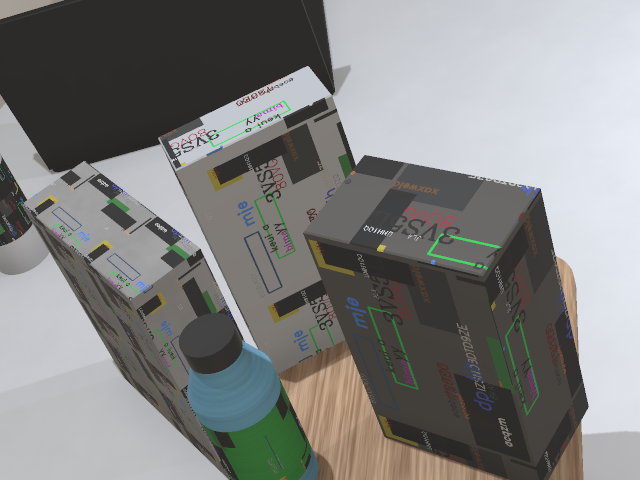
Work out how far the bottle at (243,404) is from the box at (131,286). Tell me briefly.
236 mm
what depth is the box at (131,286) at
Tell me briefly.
Maybe 850 mm.
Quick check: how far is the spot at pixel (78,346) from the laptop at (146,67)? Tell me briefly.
roughly 299 mm
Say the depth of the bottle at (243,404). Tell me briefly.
638 mm or so.
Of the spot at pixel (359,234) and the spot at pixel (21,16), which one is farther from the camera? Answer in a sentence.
I think the spot at pixel (21,16).
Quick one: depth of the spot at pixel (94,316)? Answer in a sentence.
That's 1013 mm.
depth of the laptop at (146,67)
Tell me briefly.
Somewhere near 1258 mm.
